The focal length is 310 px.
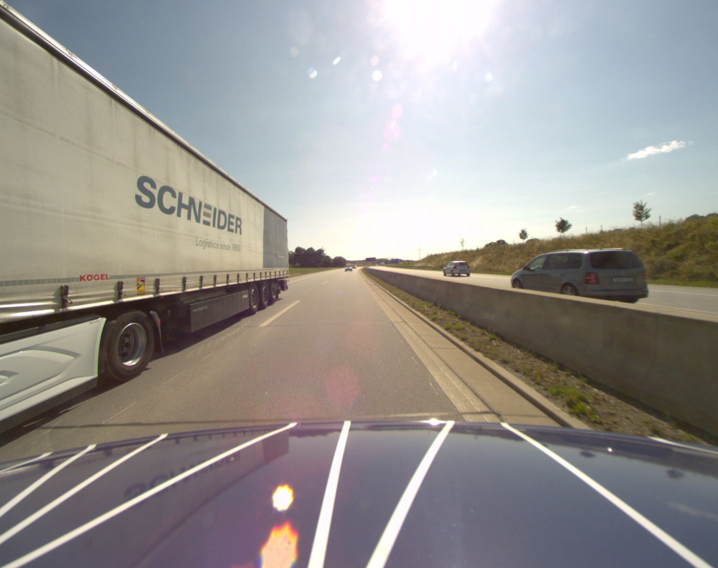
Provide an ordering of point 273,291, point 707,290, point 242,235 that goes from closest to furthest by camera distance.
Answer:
point 707,290
point 242,235
point 273,291

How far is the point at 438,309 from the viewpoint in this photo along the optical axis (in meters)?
9.92

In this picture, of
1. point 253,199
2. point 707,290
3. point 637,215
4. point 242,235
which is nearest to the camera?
point 707,290

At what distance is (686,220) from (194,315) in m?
31.3

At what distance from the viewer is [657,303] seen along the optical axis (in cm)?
645

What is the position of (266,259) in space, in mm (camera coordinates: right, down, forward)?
(-3532, -942, 11308)

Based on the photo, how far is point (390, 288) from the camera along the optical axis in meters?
19.0

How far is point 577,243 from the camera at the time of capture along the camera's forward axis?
30903mm

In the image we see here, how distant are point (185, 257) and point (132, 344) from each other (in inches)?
70.4

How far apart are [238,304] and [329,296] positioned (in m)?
8.02

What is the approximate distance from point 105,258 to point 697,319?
9.57 metres

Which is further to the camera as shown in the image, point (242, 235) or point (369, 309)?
point (369, 309)

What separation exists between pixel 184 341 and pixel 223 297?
1.57 metres

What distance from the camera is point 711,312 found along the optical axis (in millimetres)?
5582

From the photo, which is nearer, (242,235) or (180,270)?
(180,270)

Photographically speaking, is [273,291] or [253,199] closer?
[253,199]

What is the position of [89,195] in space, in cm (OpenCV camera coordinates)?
(-327, -107, 350)

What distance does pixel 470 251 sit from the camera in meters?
58.5

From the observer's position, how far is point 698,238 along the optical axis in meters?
19.6

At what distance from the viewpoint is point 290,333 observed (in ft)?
25.0

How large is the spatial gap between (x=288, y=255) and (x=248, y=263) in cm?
618

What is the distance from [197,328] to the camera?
6254 mm

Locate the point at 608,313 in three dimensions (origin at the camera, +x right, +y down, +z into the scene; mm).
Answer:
(6484, 741, 8336)
